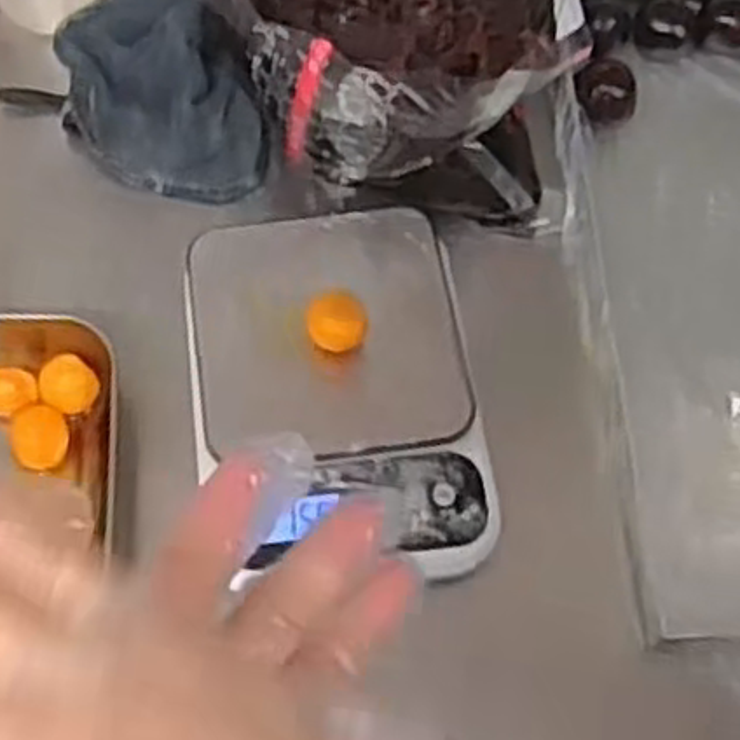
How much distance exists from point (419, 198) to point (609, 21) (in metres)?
0.171

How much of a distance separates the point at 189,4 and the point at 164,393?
0.752ft

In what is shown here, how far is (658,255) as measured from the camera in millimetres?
700

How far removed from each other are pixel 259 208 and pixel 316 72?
0.134 meters

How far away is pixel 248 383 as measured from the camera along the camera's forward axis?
0.610 meters

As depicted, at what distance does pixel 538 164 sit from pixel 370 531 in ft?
1.332

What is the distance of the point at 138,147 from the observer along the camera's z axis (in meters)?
0.678

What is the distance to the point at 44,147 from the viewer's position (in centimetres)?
70.6

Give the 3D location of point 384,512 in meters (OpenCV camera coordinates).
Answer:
(0.004, 0.040, 0.350)

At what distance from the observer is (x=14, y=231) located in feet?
2.236

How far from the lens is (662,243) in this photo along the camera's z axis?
0.705m

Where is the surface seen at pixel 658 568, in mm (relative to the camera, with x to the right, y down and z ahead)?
(136, 92, 583)

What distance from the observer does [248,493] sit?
329 millimetres

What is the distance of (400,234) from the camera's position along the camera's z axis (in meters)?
0.641

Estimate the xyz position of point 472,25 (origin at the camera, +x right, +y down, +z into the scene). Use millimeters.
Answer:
(56, -187, 620)

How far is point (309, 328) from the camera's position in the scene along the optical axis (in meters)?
0.605

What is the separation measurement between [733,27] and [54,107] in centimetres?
43.4
